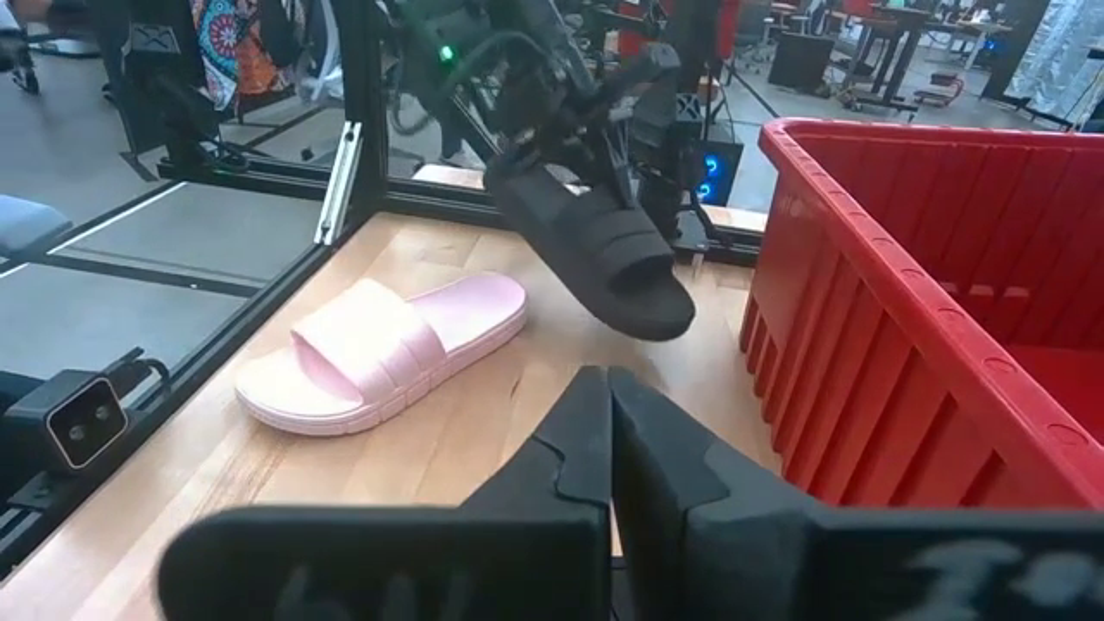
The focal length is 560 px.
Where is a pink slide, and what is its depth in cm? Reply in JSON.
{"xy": [382, 345], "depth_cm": 41.2}
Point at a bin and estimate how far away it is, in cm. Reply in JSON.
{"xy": [922, 335], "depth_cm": 21.9}
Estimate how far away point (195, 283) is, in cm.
208.0
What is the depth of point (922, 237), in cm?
50.8
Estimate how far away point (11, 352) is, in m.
1.692
